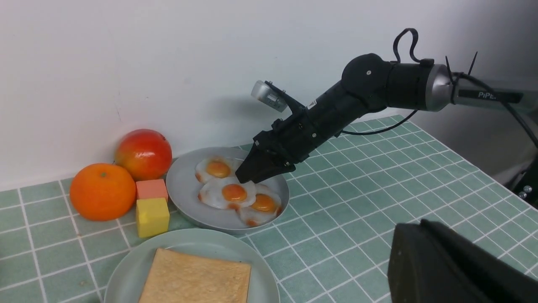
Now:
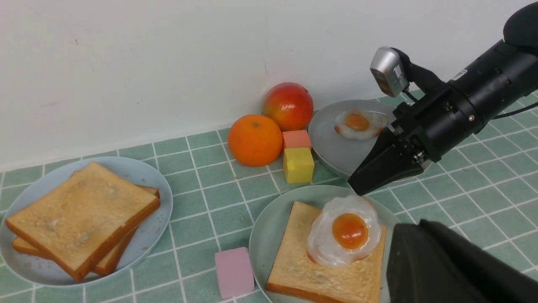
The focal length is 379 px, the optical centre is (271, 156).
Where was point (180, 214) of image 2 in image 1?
[2, 283]
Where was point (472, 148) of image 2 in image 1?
[322, 193]
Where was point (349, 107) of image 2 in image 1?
[210, 154]
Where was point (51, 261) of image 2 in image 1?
out of view
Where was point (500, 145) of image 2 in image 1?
[345, 190]
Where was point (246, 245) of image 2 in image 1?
out of view
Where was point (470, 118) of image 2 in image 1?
moved
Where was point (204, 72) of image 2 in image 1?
[41, 116]
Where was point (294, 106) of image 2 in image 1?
[150, 154]
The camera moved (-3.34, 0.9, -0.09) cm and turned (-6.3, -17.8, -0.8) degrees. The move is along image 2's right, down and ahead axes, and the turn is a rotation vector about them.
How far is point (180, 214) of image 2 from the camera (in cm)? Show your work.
Match in image 1: (2, 283)
Lens distortion: small
With the camera's turn undone = (2, 283) rotated by (6.3, 17.8, 0.8) degrees = (154, 221)
Disparity in x = 154 - 180 = -26 px
Pixels from centre = 154 - 271 = -117 px
Depth = (focal length * move right - pixels from centre * move ahead) / disparity = (379 * (-3.34) - (-117) * (-0.09)) / (-26) = (-1265.86 - 10.53) / (-26) = -1276.39 / (-26) = 49.1 cm
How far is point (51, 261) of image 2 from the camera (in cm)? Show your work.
Match in image 1: out of view, so can't triangulate
Depth ~ 41.6 cm
